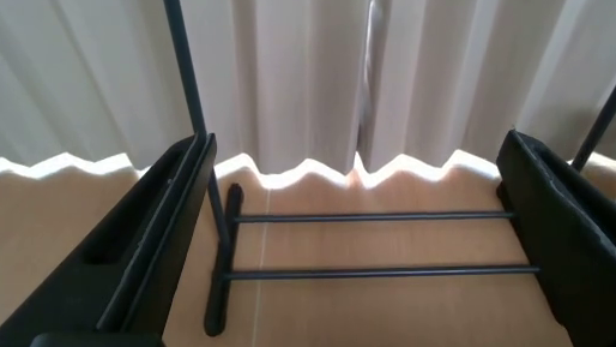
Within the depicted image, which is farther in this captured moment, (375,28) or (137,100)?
(137,100)

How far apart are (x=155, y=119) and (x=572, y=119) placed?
1.146m

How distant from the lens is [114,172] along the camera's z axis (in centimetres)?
121.9

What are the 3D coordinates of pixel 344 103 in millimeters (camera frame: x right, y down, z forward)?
(92, -176, 982)

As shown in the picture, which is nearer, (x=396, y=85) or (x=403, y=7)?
(x=403, y=7)

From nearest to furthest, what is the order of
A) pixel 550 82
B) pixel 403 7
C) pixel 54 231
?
pixel 403 7 → pixel 550 82 → pixel 54 231

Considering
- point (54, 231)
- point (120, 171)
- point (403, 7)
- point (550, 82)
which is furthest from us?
point (120, 171)

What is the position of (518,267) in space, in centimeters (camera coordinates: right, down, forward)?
(50.1, 22.2, 91.3)

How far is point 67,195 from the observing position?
1162 mm

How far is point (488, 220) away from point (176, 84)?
2.885 feet

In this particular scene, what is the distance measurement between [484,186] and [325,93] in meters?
0.547

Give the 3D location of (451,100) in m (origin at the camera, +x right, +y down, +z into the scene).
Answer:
(0.360, -0.184, 0.965)

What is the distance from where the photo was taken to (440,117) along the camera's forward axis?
101.6cm

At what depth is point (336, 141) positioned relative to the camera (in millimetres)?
1074

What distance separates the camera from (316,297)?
35.28 inches

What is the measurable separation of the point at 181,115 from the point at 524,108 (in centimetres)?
89.6

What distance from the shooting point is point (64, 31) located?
34.94 inches

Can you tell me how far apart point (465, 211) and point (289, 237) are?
48.0 cm

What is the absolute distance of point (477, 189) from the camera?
1.117m

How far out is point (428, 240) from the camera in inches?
39.06

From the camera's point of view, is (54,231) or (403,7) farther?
(54,231)

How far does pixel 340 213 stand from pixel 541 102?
591 mm

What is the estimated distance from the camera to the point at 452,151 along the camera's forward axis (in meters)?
1.129
